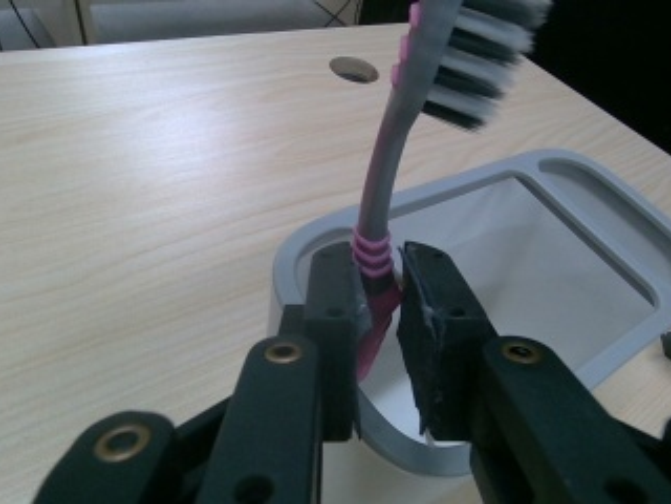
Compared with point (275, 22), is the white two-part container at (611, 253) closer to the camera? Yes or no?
Yes.
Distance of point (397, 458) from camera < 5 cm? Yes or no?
No.
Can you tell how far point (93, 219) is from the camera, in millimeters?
Roughly 256 mm.
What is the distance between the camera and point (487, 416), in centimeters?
Roughly 7.2 cm.
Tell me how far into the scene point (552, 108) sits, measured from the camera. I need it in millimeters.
464 mm or so.
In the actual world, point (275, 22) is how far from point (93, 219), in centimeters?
Roughly 180.7 cm in a straight line.
